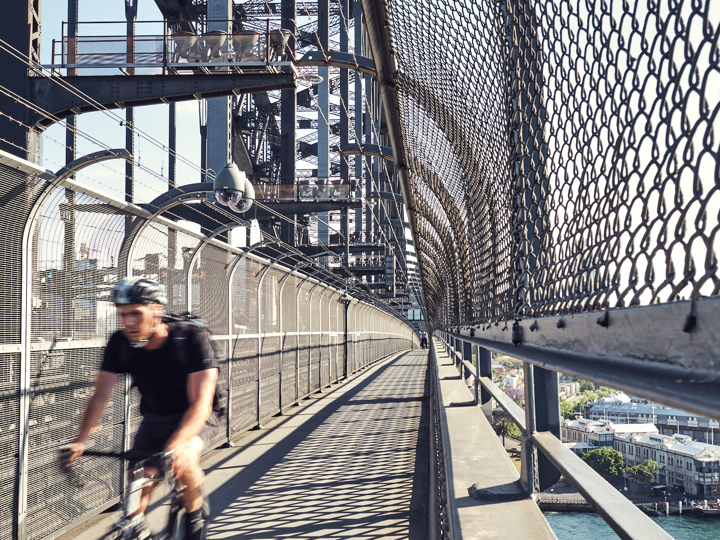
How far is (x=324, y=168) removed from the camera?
107 feet

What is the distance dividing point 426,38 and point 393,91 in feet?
4.30

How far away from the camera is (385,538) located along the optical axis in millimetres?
5452

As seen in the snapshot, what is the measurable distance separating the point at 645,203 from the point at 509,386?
14.0 metres

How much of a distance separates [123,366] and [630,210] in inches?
109

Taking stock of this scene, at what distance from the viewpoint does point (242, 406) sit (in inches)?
418

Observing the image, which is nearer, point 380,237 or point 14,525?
point 14,525

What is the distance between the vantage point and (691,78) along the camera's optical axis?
1302 millimetres

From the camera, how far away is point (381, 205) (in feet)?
72.4

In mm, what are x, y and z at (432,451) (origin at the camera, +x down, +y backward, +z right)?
(2013, -7141, 811)

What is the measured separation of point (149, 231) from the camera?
276 inches

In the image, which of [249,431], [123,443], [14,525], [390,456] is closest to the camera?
[14,525]

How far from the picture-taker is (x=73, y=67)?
11479mm

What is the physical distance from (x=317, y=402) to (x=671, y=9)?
14.8m

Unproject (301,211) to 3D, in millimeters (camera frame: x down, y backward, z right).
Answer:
(-1966, -22422, -1950)

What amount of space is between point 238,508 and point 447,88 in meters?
4.52

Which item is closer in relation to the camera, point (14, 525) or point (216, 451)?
point (14, 525)

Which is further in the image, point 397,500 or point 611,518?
point 397,500

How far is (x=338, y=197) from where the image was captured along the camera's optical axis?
20990mm

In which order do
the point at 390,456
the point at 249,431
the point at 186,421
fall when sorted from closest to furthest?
the point at 186,421
the point at 390,456
the point at 249,431

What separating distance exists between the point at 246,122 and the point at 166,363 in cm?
2890

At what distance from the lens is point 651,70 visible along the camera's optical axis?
1537 millimetres

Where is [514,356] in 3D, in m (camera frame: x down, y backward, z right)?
(0.34, -2.54, 0.61)
